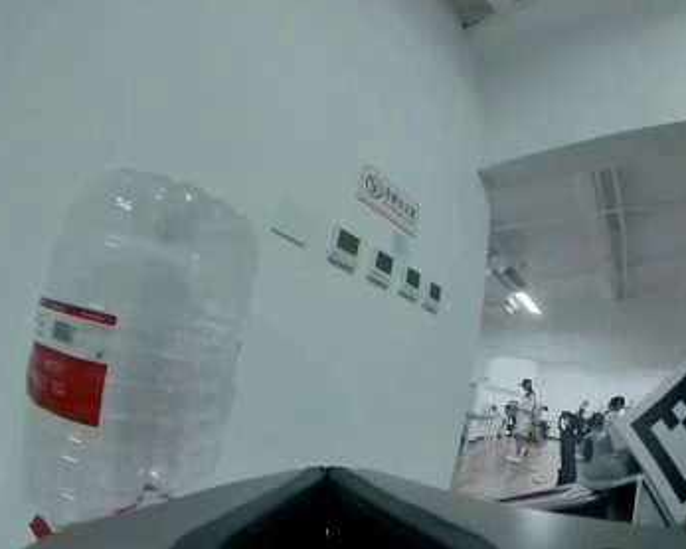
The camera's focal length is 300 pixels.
How far from the camera would you say the red label near (70, 362) is? Use a full sentence. Answer: The red label near (70, 362) is at a depth of 187 mm.
What depth does the camera see the spot at pixel (491, 397) at? Use a full sentence. Answer: The depth of the spot at pixel (491, 397) is 4682 mm.
Tell me: the spot at pixel (469, 101) or the spot at pixel (329, 299), which is nearer the camera? Use a full sentence. Answer: Out of the spot at pixel (469, 101) and the spot at pixel (329, 299), closest to the camera is the spot at pixel (329, 299).
Distance between the spot at pixel (491, 397) and the red label near (70, 362) please
Reply in plain English. Answer: Straight-line distance, the spot at pixel (491, 397) to the red label near (70, 362): 5713 mm.
What's the distance to the spot at pixel (329, 457) from the camera position? Use a full sentence. Answer: Measured from the camera, the spot at pixel (329, 457) is 623 mm away.
